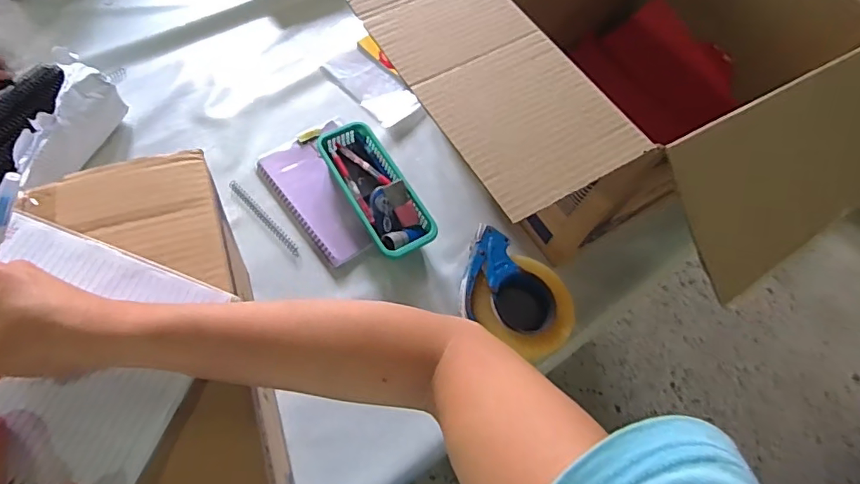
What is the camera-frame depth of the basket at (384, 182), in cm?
74.0
